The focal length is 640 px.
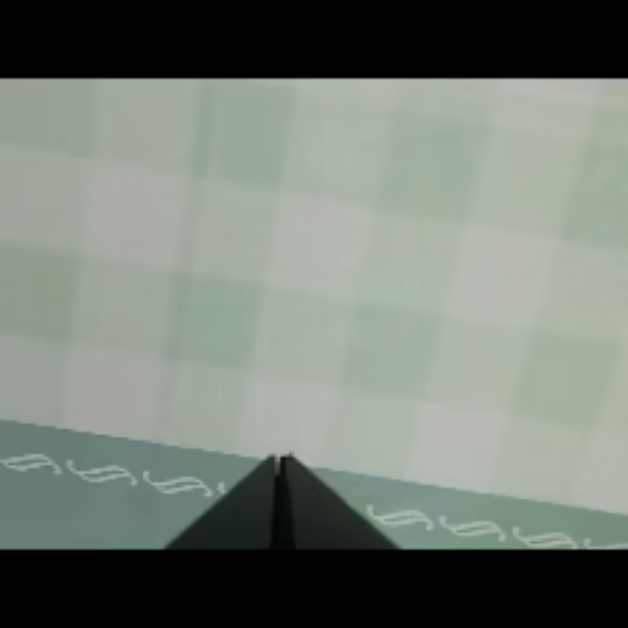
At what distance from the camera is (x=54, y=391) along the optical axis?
0.305 m

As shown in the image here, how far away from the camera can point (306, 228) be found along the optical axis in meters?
0.285

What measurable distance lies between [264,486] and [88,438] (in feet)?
0.551

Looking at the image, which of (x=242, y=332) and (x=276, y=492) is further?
(x=242, y=332)

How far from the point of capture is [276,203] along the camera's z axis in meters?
0.283

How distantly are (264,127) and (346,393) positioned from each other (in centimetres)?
12.6

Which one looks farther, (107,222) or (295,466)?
(107,222)

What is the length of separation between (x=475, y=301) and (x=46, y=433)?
212mm

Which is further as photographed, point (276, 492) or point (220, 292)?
point (220, 292)

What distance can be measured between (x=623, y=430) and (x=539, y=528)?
0.063 meters

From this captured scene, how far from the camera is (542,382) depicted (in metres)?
0.305

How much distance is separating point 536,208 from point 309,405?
0.441 feet

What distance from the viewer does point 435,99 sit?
271 millimetres

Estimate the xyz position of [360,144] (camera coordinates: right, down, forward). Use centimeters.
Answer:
(3.8, -8.8, 27.6)

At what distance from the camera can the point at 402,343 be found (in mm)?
299

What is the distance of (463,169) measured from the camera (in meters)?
0.278

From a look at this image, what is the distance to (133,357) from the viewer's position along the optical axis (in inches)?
11.84

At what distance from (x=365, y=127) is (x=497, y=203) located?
0.219 feet

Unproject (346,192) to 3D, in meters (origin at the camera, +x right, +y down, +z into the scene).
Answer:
(0.032, -0.069, 0.281)

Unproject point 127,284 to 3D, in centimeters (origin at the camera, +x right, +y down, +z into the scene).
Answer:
(-6.6, -2.9, 29.2)

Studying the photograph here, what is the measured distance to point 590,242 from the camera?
286mm
